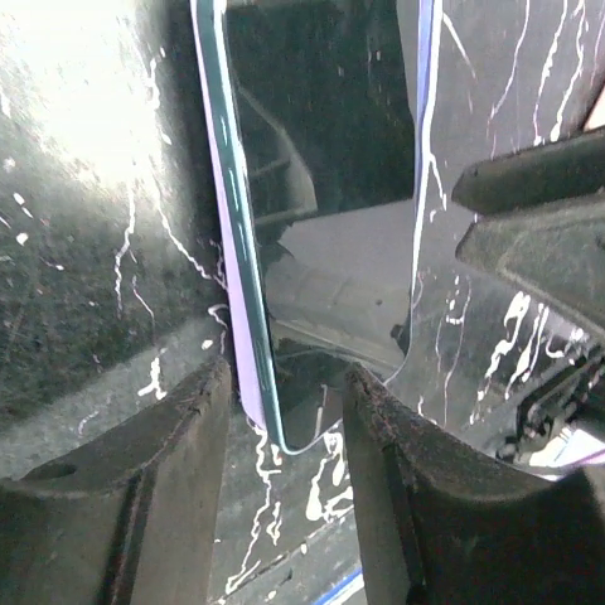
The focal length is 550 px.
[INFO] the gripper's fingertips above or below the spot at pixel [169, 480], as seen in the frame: above
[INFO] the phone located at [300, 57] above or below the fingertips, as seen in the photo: above
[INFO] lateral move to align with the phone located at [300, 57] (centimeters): 0.4 to the right
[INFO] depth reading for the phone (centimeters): 14.0
